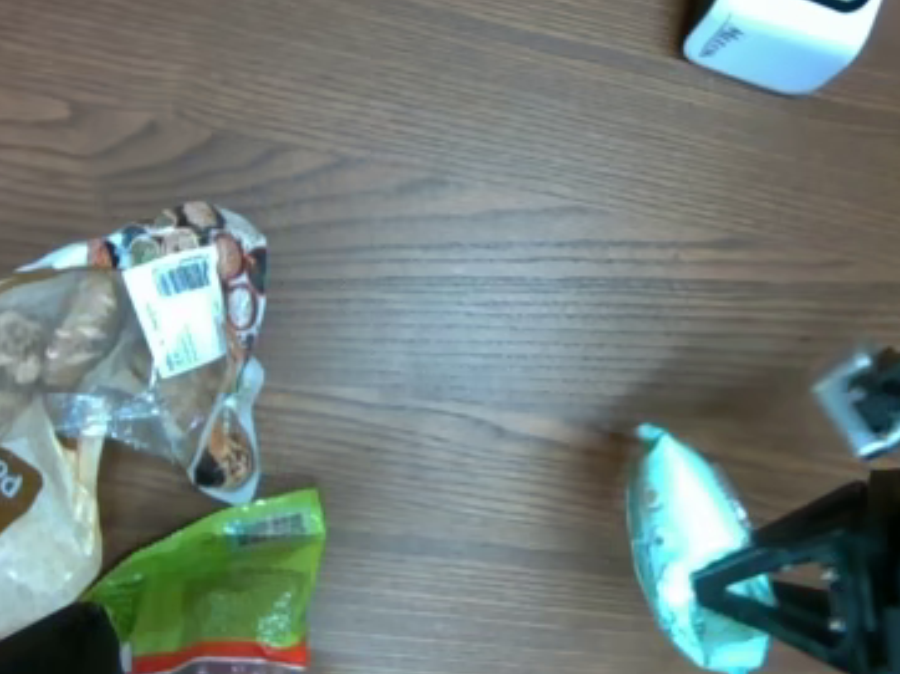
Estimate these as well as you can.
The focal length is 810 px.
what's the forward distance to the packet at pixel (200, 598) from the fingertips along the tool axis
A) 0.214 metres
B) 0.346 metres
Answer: A
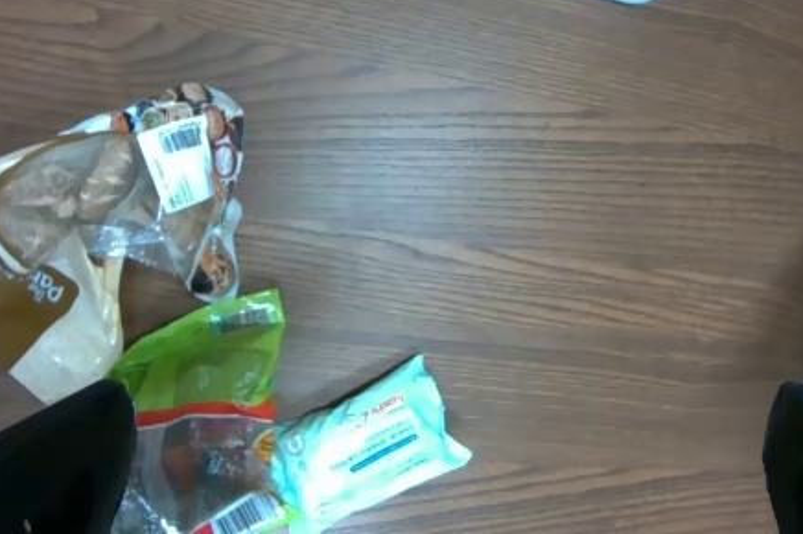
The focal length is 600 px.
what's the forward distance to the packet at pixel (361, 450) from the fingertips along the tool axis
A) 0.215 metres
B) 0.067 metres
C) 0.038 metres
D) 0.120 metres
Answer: A
